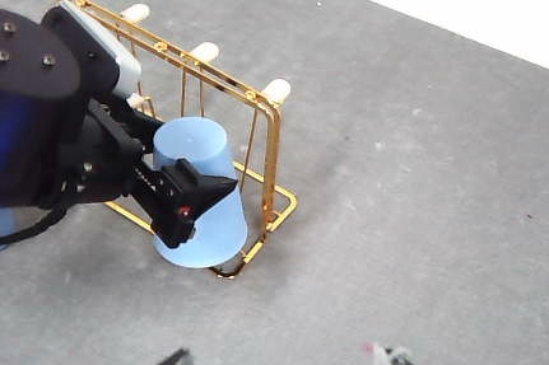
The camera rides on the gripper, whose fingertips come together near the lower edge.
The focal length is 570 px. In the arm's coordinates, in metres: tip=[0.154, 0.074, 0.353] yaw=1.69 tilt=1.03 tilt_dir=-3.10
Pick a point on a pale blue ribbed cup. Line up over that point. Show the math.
Pale blue ribbed cup: pixel (192, 139)
Going straight down, the gripper lands: below the picture
Offset right in the picture ≈ -0.051 m
Offset up in the picture ≈ 0.256 m
Picture right, in the arm's axes = (cos(yaw), sin(yaw)) = (cos(1.69), sin(1.69)) = (-0.119, 0.993)
Picture up, in the arm's axes = (-sin(yaw), cos(yaw)) = (-0.993, -0.119)
Move = offset right * picture right + offset up * picture up = -0.051 * (-0.119, 0.993) + 0.256 * (-0.993, -0.119) = (-0.248, -0.081) m
Target = tip + move = (0.154, 0.074) + (-0.248, -0.081) = (-0.094, -0.007) m
Length of the move = sqrt((-0.248)^2 + (-0.081)^2) = 0.261 m
Lined up before the move (within 0.02 m)? 0.261 >= 0.02, so no
